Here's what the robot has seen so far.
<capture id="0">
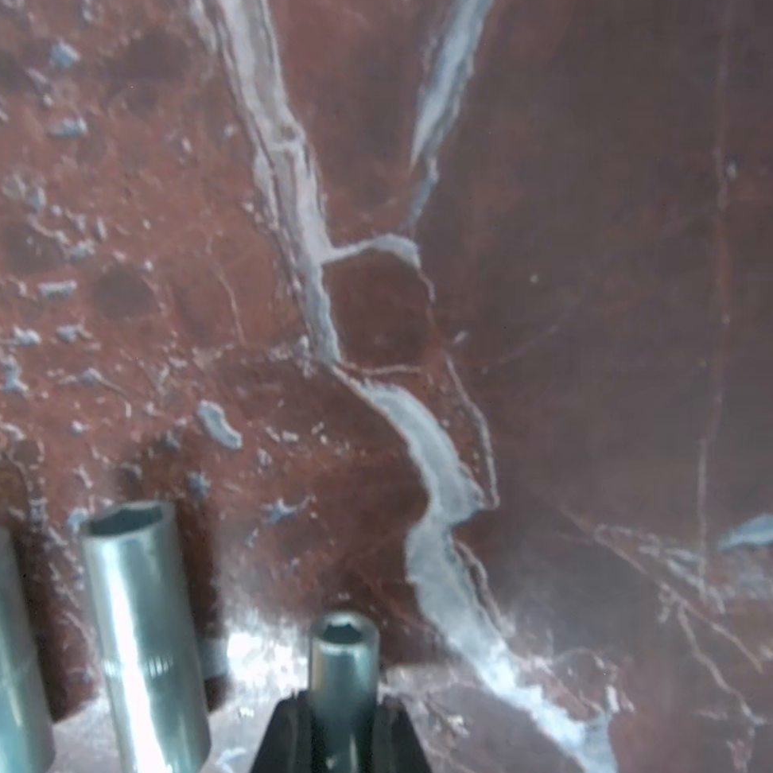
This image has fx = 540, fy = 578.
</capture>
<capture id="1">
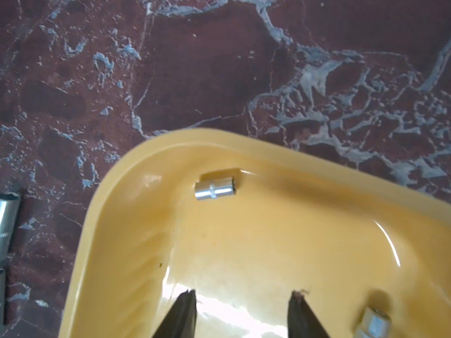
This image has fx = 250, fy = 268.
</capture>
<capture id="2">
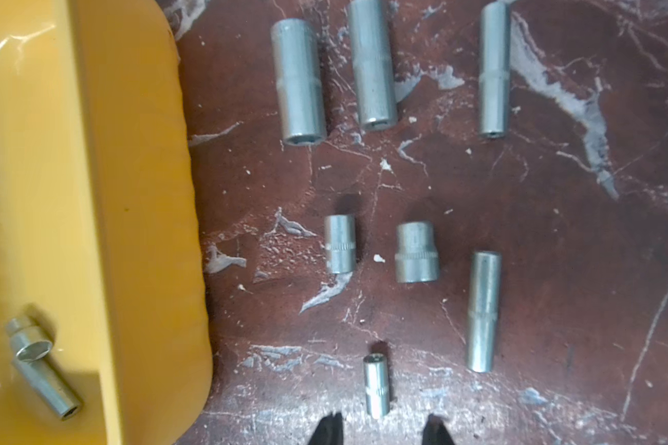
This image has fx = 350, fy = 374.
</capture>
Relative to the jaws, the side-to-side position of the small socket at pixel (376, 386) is 0.002 meters left.
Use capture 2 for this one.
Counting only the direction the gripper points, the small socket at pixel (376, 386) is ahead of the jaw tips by 0.050 meters.
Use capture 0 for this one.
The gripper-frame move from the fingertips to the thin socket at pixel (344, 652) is 0.001 meters right, 0.019 meters up and 0.002 meters back.
